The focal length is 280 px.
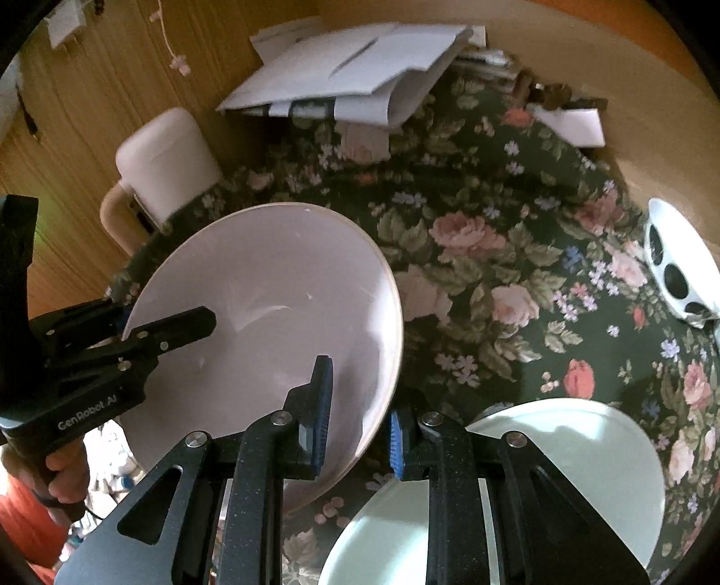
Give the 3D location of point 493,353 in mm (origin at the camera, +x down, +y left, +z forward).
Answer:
(33, -85, 150)

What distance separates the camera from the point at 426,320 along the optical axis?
0.557 ft

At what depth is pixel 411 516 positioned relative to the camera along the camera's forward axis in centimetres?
9.5

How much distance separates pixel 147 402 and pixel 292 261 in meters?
0.121

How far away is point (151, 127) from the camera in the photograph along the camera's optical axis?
146mm

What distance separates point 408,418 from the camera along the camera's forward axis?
7.8 cm

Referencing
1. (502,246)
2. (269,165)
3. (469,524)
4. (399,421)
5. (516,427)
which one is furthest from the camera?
(269,165)

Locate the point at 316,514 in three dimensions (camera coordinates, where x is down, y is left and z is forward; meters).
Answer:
(0.113, 0.019, 0.112)

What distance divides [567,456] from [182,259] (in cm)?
24.8

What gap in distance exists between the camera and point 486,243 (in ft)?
0.631

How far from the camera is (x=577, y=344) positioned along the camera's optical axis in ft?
0.451

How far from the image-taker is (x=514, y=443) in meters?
0.061

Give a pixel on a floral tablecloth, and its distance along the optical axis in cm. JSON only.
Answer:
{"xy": [495, 216], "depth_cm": 20.5}

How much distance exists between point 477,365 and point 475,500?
0.372 feet

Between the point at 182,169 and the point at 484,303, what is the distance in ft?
0.818

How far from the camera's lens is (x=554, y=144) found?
0.145m

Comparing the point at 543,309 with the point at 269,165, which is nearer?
the point at 543,309

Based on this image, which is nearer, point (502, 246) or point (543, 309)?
point (543, 309)
